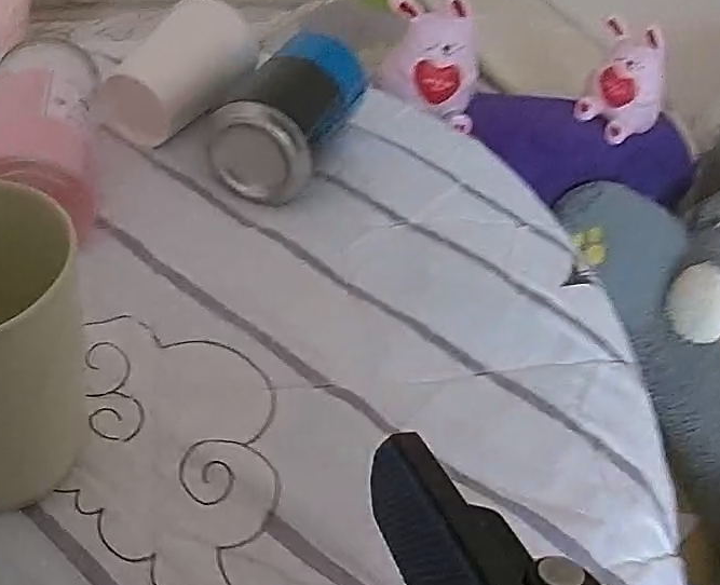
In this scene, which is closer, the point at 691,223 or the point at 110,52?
the point at 110,52

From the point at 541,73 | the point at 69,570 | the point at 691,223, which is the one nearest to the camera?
the point at 69,570

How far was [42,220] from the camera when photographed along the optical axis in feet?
0.61

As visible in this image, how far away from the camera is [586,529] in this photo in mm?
259

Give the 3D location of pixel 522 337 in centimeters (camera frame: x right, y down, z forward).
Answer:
(8.4, 2.3, 33.4)

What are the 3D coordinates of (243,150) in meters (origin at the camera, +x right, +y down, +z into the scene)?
(-0.060, -0.075, 0.345)

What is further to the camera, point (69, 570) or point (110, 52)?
point (110, 52)

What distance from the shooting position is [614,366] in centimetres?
33.5

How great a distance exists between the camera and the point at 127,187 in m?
0.35

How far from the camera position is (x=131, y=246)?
0.32m

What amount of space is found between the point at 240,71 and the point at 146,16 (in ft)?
4.24

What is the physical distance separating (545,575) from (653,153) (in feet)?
2.95

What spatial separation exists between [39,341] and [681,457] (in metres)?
0.74

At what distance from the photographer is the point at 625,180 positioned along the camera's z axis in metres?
0.85

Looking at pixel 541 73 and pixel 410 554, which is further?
pixel 541 73

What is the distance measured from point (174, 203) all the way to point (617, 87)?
69.9 cm

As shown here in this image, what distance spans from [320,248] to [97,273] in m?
0.12

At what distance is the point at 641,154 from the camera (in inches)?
33.50

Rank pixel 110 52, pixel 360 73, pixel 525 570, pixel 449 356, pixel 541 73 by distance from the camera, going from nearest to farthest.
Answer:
pixel 525 570, pixel 449 356, pixel 360 73, pixel 110 52, pixel 541 73

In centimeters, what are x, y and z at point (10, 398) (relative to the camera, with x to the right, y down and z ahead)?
(-9.5, 3.1, 16.4)

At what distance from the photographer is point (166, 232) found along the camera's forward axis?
33.4cm

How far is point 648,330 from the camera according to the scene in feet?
2.52

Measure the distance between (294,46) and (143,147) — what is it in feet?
0.37
